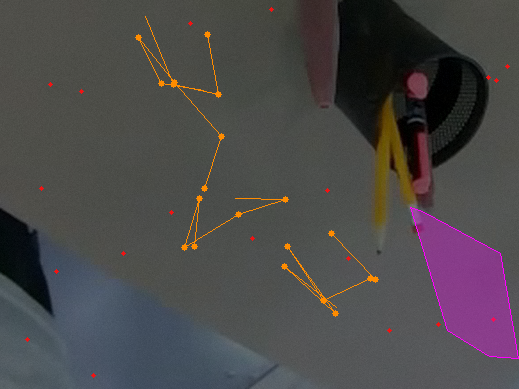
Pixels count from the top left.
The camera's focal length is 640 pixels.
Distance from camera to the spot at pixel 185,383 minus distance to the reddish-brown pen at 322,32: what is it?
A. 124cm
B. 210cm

B. 210cm

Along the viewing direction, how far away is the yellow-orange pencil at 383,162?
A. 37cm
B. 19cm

A. 37cm

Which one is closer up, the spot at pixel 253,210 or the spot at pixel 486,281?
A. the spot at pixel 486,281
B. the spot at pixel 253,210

B. the spot at pixel 253,210

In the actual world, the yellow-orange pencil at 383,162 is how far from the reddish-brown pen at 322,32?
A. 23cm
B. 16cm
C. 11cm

A. 23cm

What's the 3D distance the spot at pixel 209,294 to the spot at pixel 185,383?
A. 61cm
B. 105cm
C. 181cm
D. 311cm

C. 181cm

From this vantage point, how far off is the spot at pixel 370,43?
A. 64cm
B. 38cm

B. 38cm

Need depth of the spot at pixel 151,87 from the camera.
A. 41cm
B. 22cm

A. 41cm

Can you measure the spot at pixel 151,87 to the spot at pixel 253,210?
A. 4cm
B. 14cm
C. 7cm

B. 14cm

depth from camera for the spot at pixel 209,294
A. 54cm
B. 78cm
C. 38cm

A. 54cm

